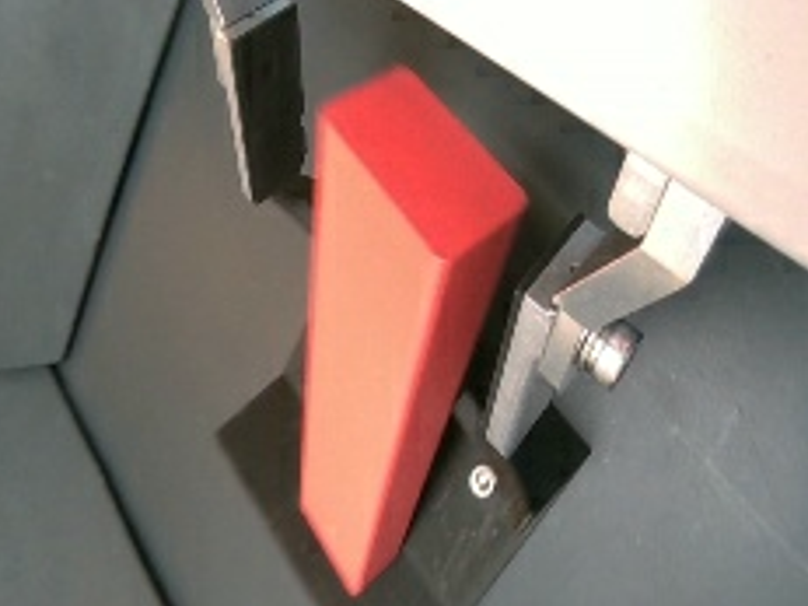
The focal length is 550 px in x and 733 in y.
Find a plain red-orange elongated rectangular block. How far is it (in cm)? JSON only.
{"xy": [414, 222], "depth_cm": 10.5}
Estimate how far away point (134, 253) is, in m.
0.338
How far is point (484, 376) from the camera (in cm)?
18.2
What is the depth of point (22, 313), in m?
0.367
